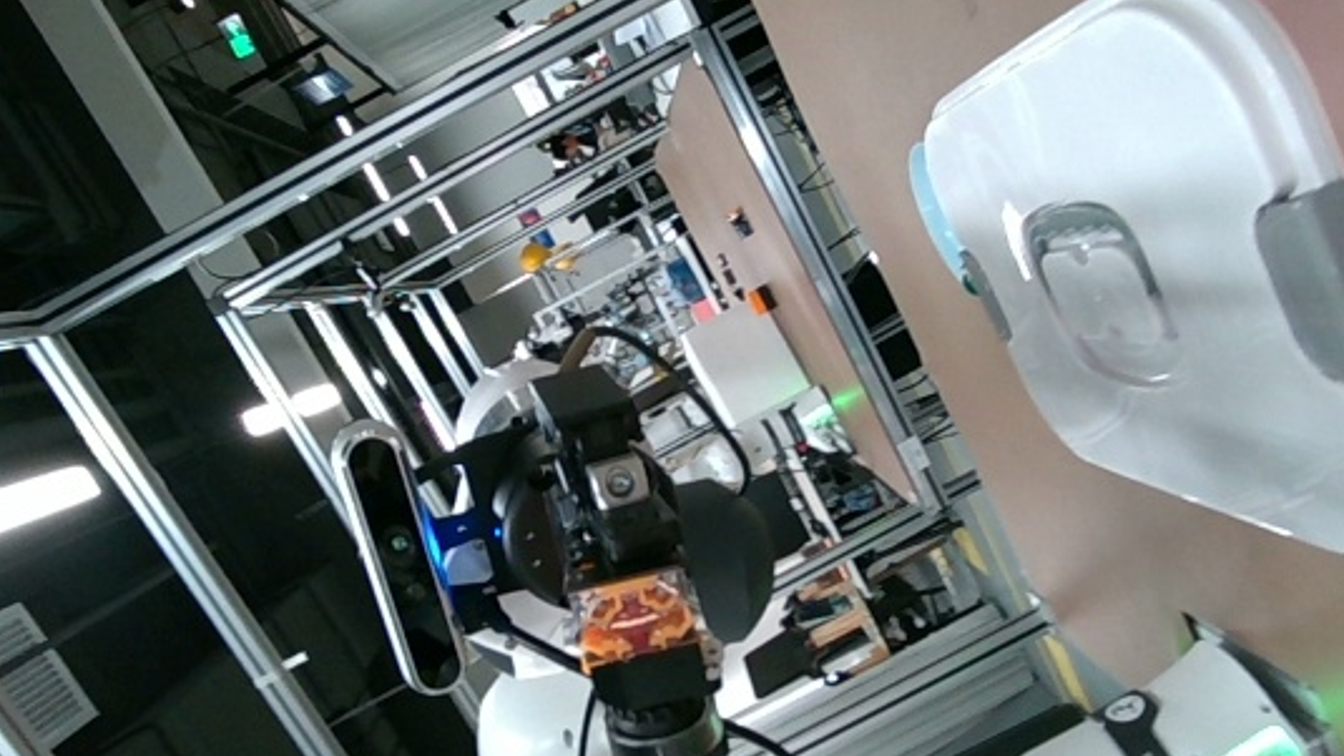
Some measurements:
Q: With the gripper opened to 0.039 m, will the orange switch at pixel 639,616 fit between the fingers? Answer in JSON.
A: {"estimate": true}
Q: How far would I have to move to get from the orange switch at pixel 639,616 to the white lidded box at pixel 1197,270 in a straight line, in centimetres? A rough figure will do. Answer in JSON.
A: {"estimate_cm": 26}
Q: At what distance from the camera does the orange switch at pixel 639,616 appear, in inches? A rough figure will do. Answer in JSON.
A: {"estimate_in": 12}
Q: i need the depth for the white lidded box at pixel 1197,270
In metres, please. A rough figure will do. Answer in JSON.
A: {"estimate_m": 0.38}
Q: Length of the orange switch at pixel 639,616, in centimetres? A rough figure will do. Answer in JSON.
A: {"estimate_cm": 4}
